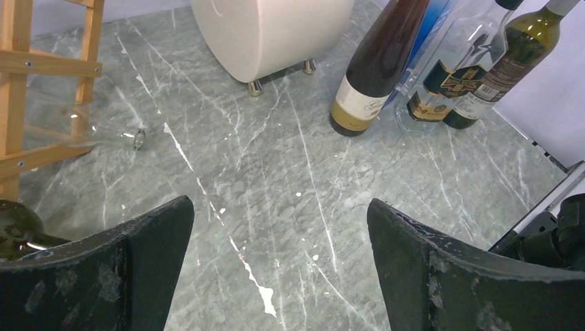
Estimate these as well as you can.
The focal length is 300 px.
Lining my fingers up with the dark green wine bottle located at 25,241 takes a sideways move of 23.9 centimetres left.
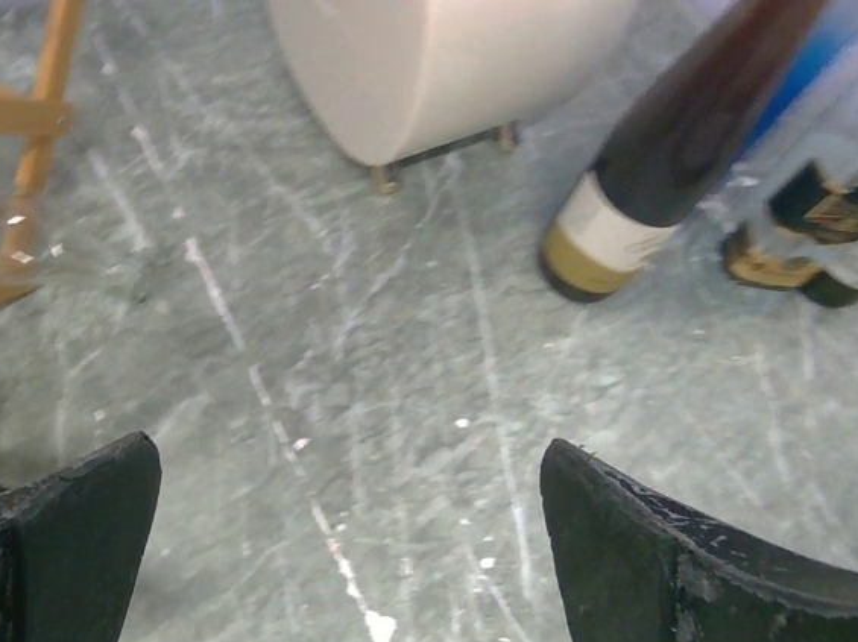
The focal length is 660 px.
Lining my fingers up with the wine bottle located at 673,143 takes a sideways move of 17.8 centimetres right.
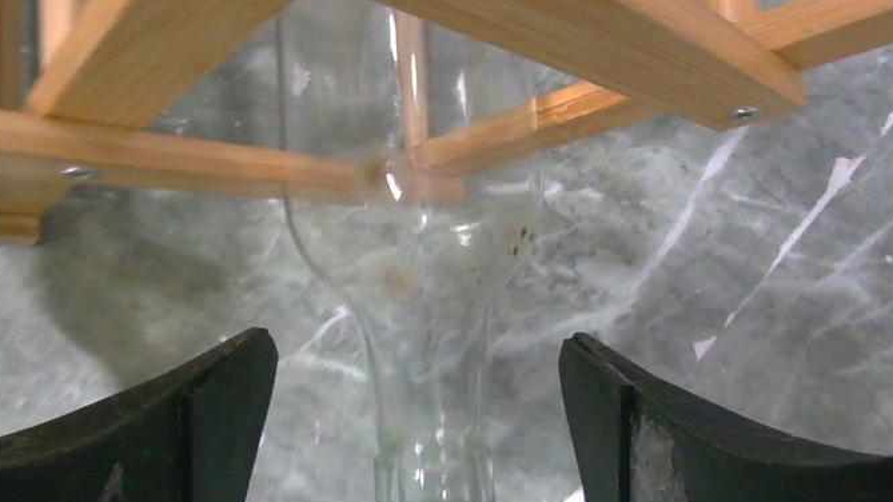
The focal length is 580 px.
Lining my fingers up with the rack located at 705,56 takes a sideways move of 5.1 centimetres right.
